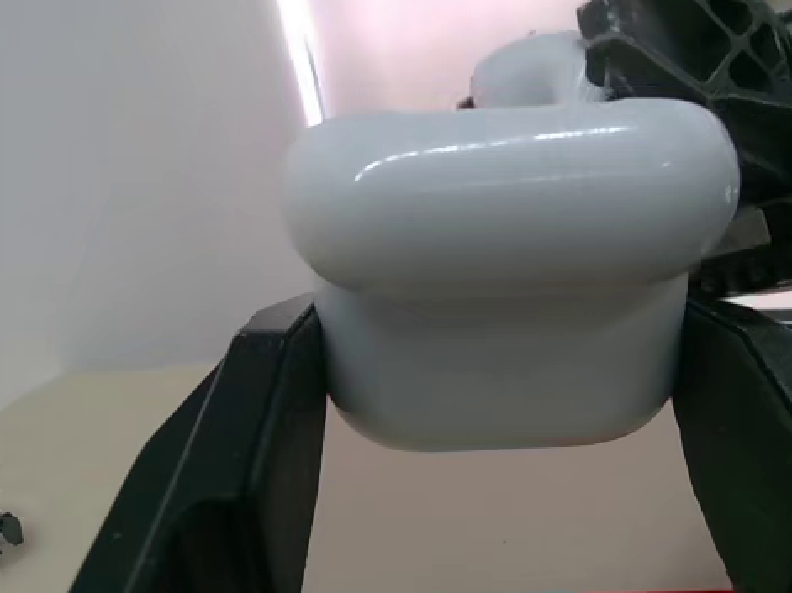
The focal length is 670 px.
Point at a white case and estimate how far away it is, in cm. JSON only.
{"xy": [506, 267], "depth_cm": 7.1}
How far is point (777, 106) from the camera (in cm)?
9.2
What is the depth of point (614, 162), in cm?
6.7
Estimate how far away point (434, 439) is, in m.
0.092
